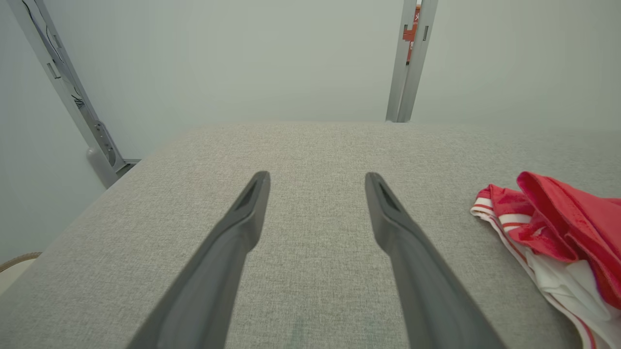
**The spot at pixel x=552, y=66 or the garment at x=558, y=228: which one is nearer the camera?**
garment at x=558, y=228

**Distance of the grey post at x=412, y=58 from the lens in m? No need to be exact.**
0.63

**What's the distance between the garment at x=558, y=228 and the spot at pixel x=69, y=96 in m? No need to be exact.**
0.90

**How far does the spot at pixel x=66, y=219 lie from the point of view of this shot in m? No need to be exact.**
0.56

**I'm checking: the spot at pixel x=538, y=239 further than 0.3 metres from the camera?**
no

